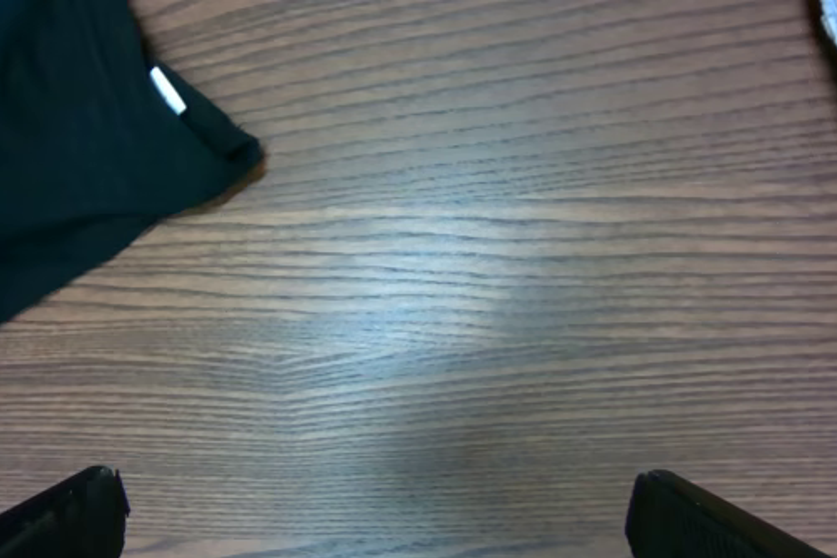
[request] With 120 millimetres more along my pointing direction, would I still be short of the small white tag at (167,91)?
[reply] yep
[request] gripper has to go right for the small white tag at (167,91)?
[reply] nope
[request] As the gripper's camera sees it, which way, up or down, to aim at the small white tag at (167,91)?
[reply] up
